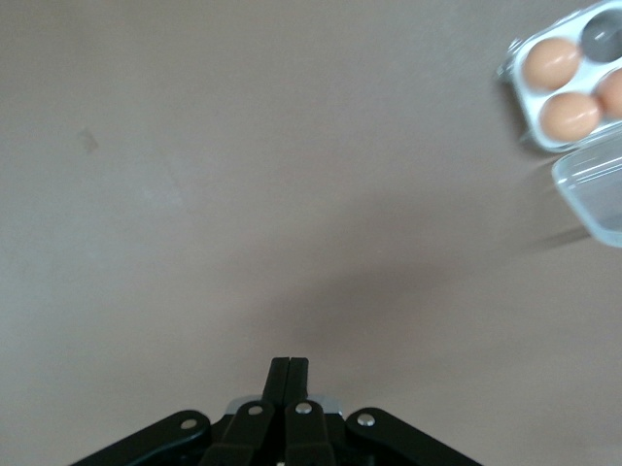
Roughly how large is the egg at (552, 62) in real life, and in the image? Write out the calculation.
Actual size ~ 3.9 cm
Opposite edges: (552, 38), (552, 89)
Size in the image = 89 - 38 = 51 px
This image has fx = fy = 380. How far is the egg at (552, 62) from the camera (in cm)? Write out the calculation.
Depth = focal length * actual size / size in the image = 380 * 3.9 / 51 = 29.1 cm
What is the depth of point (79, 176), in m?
0.500
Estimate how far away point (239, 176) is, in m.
0.445
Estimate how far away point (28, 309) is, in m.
0.594
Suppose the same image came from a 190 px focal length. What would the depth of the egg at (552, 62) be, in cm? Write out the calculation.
Depth = focal length * actual size / size in the image = 190 * 3.9 / 51 = 14.5 cm
